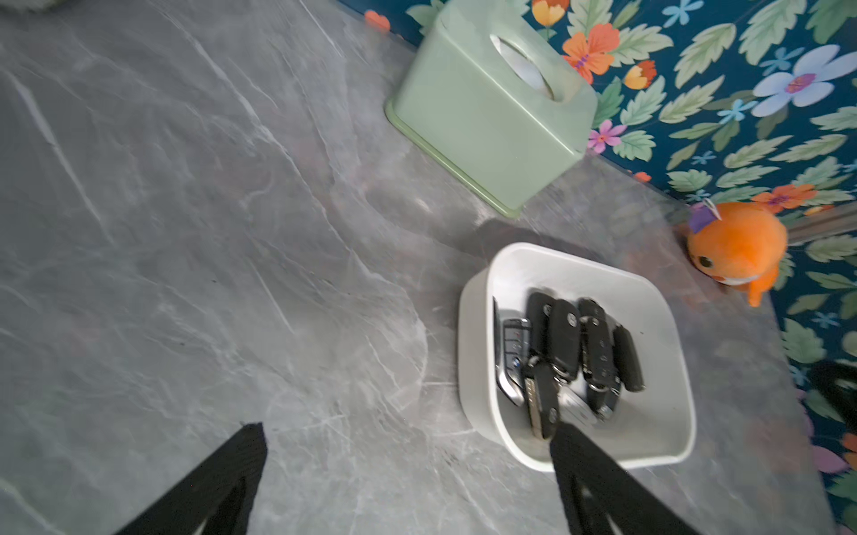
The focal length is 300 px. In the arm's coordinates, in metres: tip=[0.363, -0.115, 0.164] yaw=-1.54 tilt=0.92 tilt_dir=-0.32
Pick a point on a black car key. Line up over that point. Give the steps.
Black car key: pixel (563, 324)
Spot straight below the gripper: (332, 413)
Error right in the image ≈ 0.213 m
Error up in the image ≈ 0.073 m
Image right, in the arm's axes = (cos(yaw), sin(yaw)) = (cos(-1.54), sin(-1.54)) = (0.031, -1.000)
Image up, in the arm's axes = (-sin(yaw), cos(yaw)) = (1.000, 0.031)
Move = error right × image right + error up × image up = 0.213 × (0.031, -1.000) + 0.073 × (1.000, 0.031) = (0.080, -0.211) m
Target = tip + move = (0.363, -0.115) + (0.080, -0.211) = (0.443, -0.326) m
Length of the move = √(0.080² + (-0.211)²) = 0.226 m
Lined up before moving (within 0.02 m)? 0.226 ≥ 0.02, so no
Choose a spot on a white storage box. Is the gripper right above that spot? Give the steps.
White storage box: pixel (647, 435)
Spot straight below the gripper: (332, 413)
Error right in the image ≈ 0.301 m
Error up in the image ≈ -0.023 m
Image right, in the arm's axes = (cos(yaw), sin(yaw)) = (cos(-1.54), sin(-1.54)) = (0.031, -1.000)
Image up, in the arm's axes = (-sin(yaw), cos(yaw)) = (1.000, 0.031)
Move = error right × image right + error up × image up = 0.301 × (0.031, -1.000) + (-0.023) × (1.000, 0.031) = (-0.014, -0.302) m
Target = tip + move = (0.363, -0.115) + (-0.014, -0.302) = (0.349, -0.417) m
Length of the move = √((-0.014)² + (-0.302)²) = 0.302 m
Lined up (within 0.02 m)? 0.302 ≥ 0.02, so no
